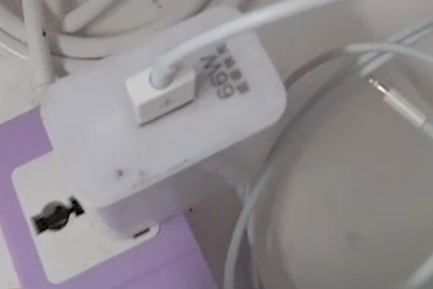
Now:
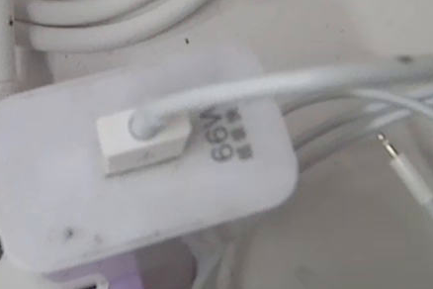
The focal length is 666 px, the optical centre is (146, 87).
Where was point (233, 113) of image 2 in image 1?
moved
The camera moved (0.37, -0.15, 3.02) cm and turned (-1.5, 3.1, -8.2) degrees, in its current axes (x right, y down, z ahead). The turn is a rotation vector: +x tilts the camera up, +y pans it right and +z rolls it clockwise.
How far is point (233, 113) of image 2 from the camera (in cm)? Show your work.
Same point in image 1: it moved, so can't triangulate
Estimated depth: about 11.4 cm
